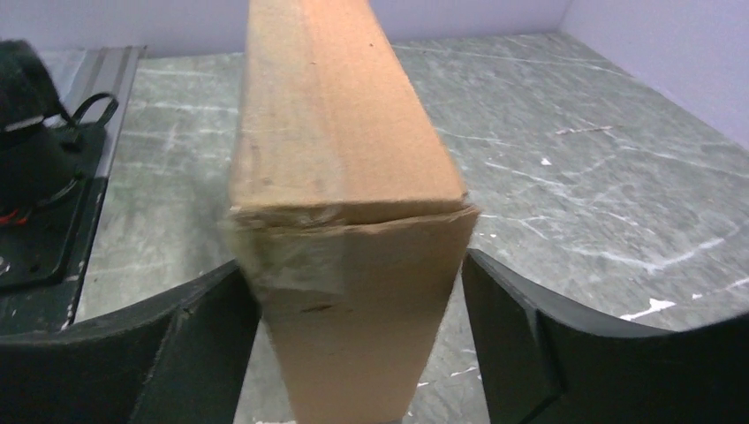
Looking at this photo, what's the depth of the box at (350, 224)? Round it. Don't use digits.
Ten centimetres.
